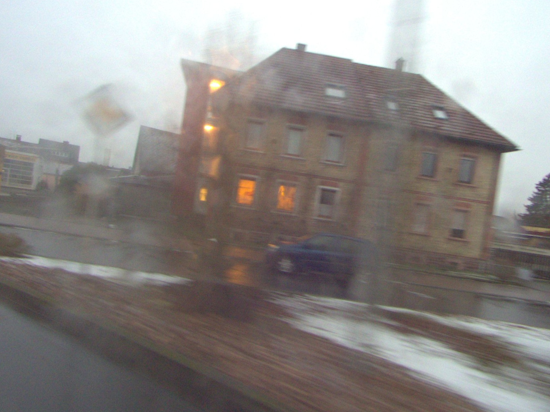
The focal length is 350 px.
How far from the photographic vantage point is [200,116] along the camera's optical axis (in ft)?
21.0

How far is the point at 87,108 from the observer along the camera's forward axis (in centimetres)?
523

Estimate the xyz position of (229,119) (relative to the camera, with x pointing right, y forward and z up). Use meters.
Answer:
(-0.76, 5.93, 1.40)

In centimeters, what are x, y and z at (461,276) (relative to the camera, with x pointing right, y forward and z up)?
(865, 1544, -314)

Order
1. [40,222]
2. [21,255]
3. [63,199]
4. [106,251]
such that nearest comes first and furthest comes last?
[21,255]
[106,251]
[40,222]
[63,199]

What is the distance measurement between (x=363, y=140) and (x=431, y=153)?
52.2 inches

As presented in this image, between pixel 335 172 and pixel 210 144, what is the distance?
12.7 metres

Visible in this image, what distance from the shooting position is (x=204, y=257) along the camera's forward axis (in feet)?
21.0

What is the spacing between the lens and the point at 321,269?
35.2 ft

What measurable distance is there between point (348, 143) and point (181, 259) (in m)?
3.65

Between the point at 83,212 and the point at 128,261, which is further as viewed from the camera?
the point at 83,212

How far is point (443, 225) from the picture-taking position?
6.27 meters

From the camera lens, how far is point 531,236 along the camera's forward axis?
3256cm

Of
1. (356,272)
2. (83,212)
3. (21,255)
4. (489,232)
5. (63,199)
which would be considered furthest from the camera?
(63,199)

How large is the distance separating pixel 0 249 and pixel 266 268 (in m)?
5.17

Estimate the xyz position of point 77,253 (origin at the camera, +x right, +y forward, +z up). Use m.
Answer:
(-5.30, 9.59, -1.24)

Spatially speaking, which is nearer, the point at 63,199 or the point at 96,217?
the point at 96,217

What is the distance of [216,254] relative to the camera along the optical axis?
6.42 meters

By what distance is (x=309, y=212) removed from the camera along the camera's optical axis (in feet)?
61.8

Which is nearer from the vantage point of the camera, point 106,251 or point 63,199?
point 106,251

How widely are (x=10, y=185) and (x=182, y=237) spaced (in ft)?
145

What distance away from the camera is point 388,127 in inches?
124

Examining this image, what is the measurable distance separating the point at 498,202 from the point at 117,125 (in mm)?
20205
